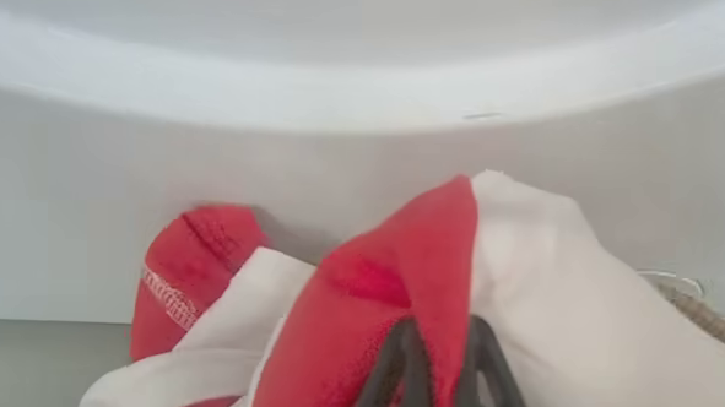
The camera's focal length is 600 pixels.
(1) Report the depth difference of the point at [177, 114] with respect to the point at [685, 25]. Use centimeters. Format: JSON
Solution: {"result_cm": 3.2}
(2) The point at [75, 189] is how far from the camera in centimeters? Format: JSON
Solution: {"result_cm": 24.1}
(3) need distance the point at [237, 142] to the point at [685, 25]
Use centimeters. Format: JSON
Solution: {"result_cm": 15.0}
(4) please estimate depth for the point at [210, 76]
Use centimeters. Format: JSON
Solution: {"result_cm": 20.2}
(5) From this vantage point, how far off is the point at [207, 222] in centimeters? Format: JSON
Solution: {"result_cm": 23.9}
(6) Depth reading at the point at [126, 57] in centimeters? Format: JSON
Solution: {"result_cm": 19.7}
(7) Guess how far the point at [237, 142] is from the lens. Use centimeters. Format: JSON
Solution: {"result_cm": 21.4}
